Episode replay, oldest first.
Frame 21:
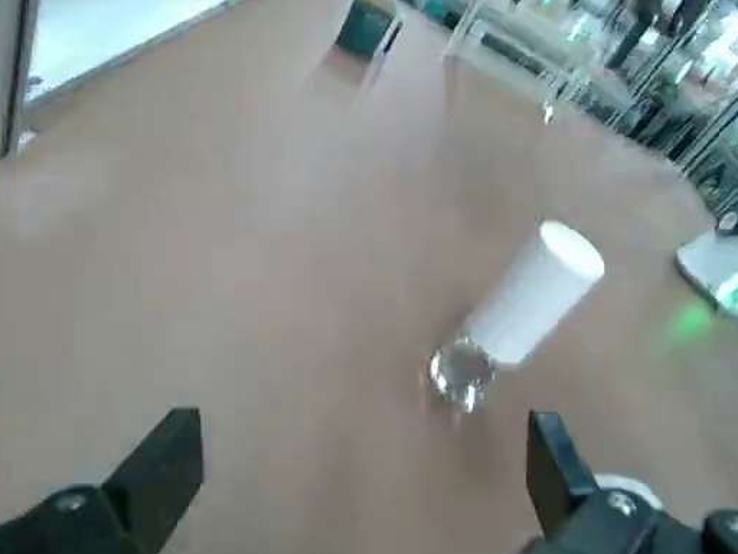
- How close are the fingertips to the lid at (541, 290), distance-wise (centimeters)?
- 31 centimeters
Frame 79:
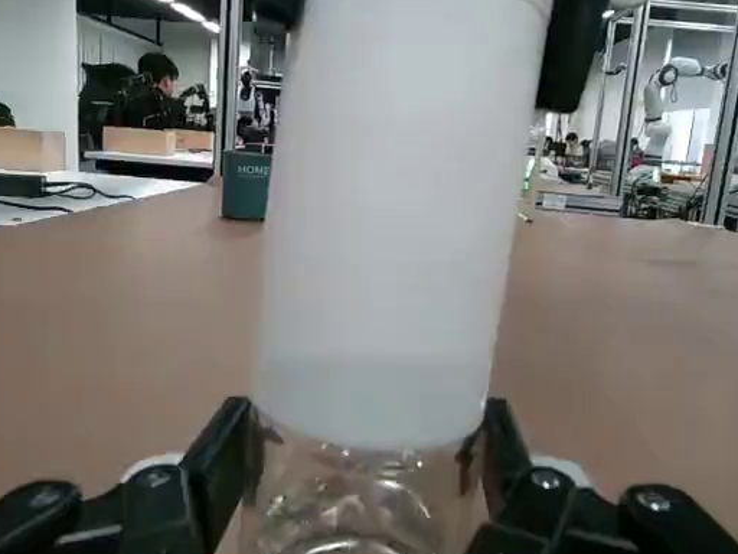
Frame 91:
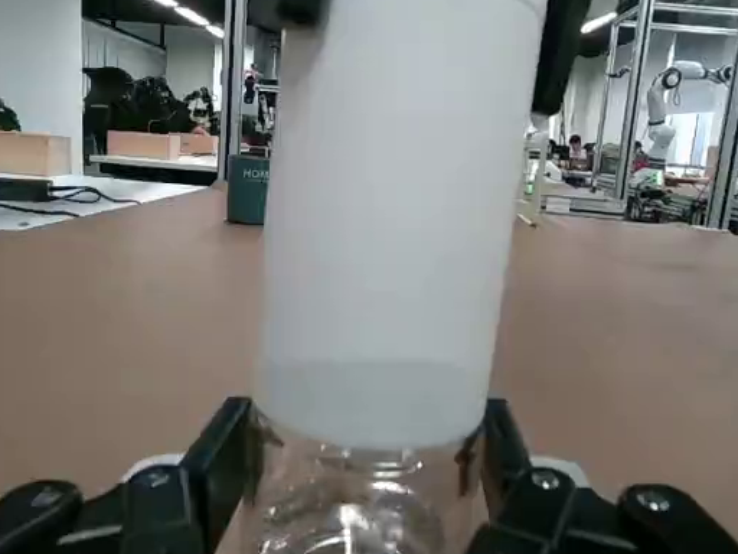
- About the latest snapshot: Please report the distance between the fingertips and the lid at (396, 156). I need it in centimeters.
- 8 centimeters
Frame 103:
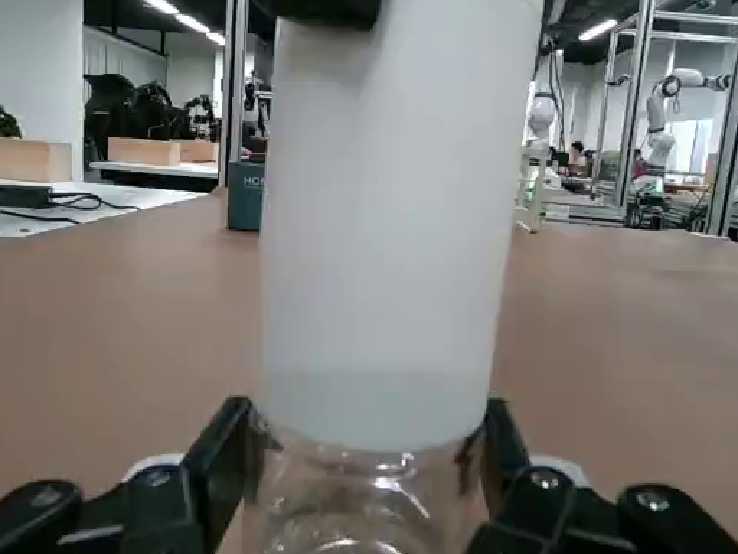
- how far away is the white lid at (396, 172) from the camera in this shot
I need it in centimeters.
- 11 centimeters
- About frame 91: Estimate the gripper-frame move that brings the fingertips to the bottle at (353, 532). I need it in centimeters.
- left: 0 centimeters, then down: 1 centimeter, then back: 3 centimeters
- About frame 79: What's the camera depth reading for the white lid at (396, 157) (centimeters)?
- 11 centimeters
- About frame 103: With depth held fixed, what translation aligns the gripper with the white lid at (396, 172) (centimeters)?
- right: 1 centimeter, then up: 7 centimeters
